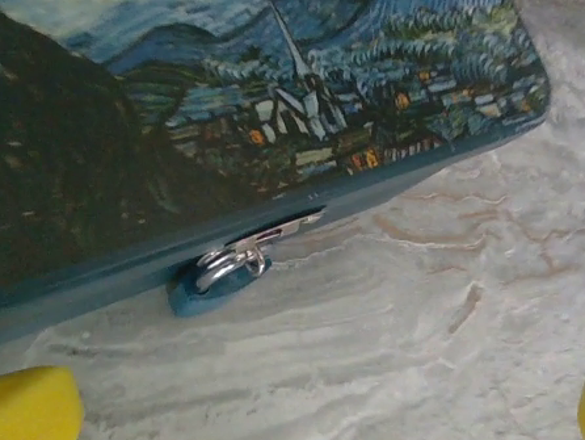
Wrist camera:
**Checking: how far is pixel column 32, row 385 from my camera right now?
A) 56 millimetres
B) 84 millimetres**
B

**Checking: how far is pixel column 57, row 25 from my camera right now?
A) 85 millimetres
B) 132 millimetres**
A

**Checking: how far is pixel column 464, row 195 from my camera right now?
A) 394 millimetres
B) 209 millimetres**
B

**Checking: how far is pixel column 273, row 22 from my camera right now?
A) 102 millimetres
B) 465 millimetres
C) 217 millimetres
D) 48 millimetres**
A

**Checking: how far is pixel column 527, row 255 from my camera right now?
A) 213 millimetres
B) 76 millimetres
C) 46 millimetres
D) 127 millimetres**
A

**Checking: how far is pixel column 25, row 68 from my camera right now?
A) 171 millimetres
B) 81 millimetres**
B

